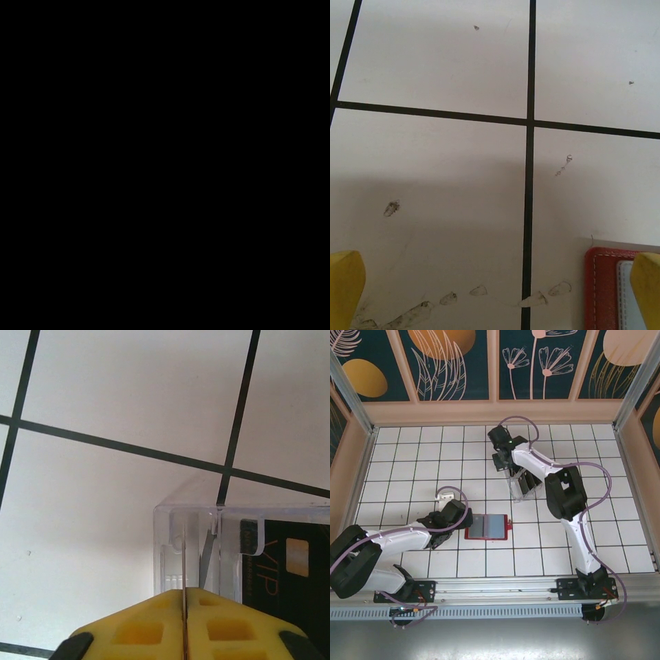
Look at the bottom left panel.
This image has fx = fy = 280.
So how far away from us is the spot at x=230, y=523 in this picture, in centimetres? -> ~13.1 cm
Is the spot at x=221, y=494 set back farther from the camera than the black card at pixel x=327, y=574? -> yep
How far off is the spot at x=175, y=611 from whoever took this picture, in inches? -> ~2.9 in
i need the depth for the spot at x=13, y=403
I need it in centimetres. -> ~12.9 cm
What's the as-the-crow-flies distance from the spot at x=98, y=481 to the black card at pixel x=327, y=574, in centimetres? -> ~9.9 cm
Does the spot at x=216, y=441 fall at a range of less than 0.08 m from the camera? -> nope
